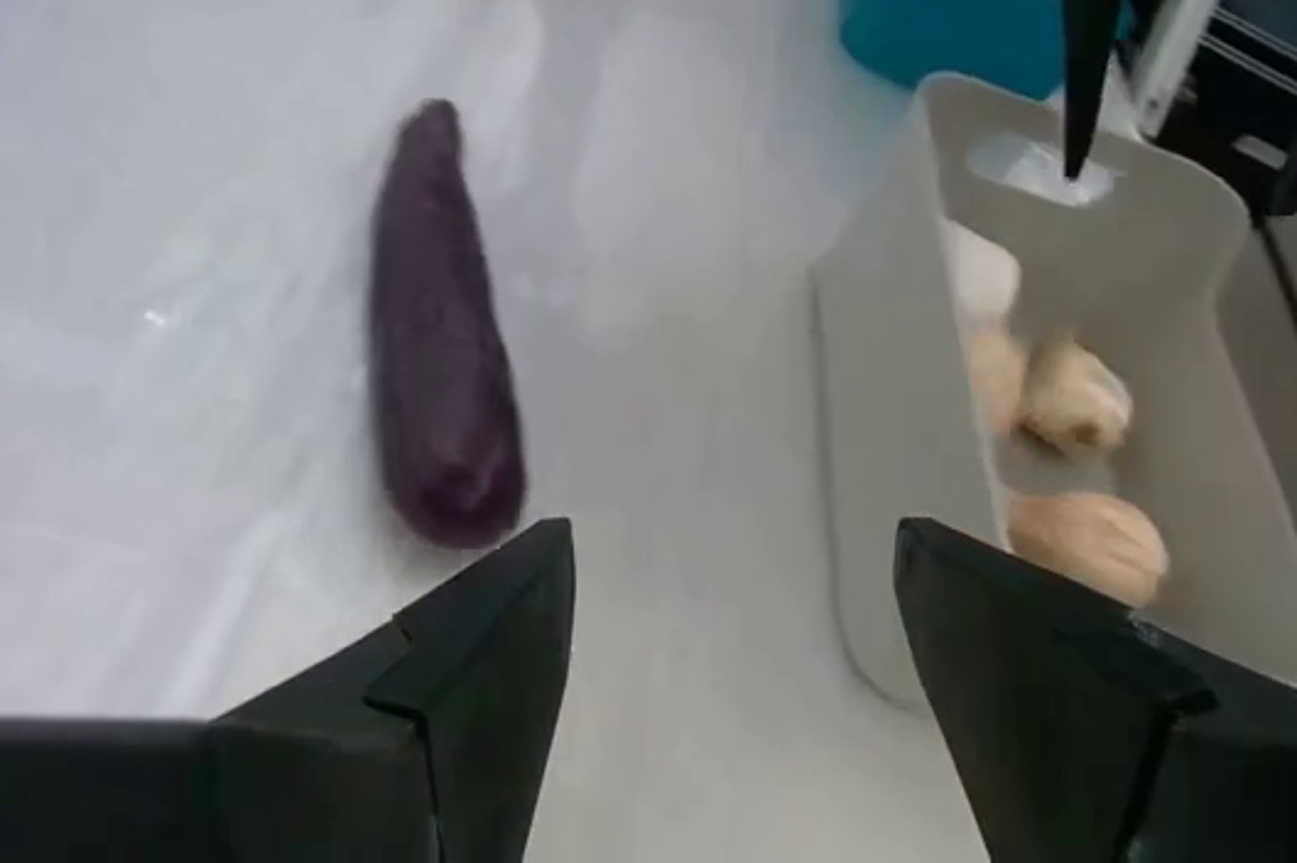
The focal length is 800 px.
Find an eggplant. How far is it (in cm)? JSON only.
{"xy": [442, 398], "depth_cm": 18.6}
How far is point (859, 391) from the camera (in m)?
0.247
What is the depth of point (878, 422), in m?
0.230
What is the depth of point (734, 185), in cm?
32.1
